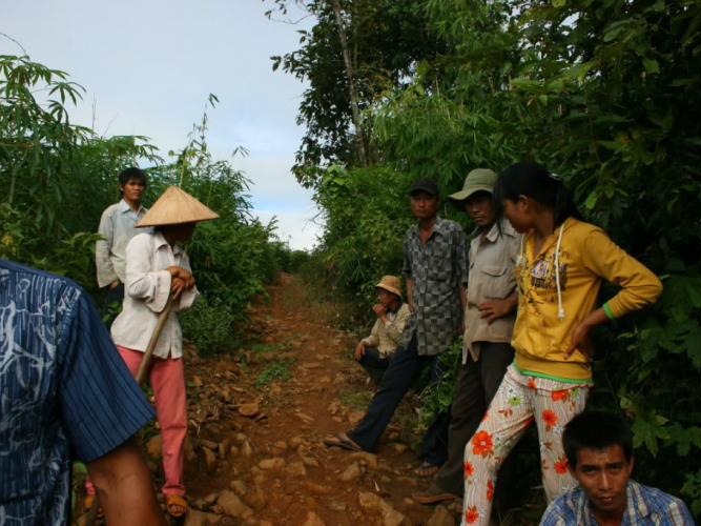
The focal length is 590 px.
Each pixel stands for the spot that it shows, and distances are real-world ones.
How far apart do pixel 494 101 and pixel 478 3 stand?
2497 millimetres

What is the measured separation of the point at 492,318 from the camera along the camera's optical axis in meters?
3.10

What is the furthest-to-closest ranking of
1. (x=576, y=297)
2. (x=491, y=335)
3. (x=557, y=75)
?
(x=491, y=335) > (x=576, y=297) > (x=557, y=75)

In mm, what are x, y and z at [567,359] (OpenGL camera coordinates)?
(861, -383, -2346)

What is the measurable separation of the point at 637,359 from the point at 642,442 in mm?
349

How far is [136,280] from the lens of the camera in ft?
10.5

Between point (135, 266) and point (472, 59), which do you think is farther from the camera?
point (135, 266)

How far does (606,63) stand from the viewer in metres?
1.99

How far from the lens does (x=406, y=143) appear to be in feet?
18.4

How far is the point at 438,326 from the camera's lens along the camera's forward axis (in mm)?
3924

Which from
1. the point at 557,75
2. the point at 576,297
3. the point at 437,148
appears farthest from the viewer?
the point at 437,148

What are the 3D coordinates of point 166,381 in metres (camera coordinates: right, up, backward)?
(-1.04, -0.67, -3.31)

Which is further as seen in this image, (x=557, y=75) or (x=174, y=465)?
(x=174, y=465)

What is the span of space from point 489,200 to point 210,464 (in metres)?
2.49

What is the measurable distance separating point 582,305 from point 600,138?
2.15ft

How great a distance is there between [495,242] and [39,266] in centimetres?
251

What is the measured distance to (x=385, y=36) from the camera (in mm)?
11018

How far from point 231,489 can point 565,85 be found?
304cm

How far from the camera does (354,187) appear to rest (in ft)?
26.1

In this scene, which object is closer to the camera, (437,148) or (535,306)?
(535,306)

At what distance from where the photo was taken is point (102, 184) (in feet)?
18.3

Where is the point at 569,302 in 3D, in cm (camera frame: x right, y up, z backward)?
(88, -16, -237)

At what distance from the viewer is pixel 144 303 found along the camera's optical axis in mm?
3282
